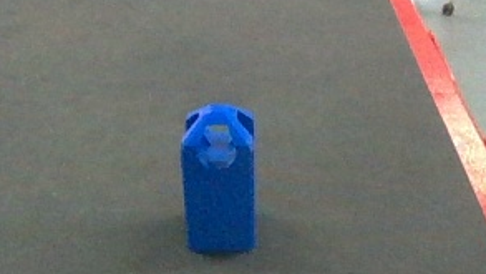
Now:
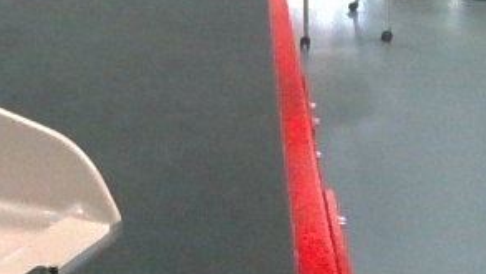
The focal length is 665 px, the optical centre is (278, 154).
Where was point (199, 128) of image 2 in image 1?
[343, 81]
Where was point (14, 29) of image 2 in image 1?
out of view
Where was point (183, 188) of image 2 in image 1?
[346, 134]
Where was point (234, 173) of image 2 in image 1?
[391, 122]
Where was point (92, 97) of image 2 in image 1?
[229, 52]
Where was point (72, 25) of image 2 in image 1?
out of view
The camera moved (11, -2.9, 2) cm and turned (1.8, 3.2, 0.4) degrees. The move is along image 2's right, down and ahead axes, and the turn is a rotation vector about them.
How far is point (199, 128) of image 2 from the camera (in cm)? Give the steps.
In image 1: (343, 81)
Lens distortion: small
With the camera's turn undone = (343, 81) rotated by (-1.8, -3.2, -0.4) degrees = (305, 102)
Disparity in x = 305 − 199 = 106 px
Pixels from centre = 305 − 278 = 27 px
Depth = (focal length × move right − pixels from centre × move ahead) ÷ disparity = (665 × 11 − 27 × 2) ÷ 106 = (7315 − 54) ÷ 106 = 7261 ÷ 106 = 68.5 cm
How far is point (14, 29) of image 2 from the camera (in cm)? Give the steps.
In image 1: out of view, so can't triangulate
Estimated depth ≈ 94.3 cm
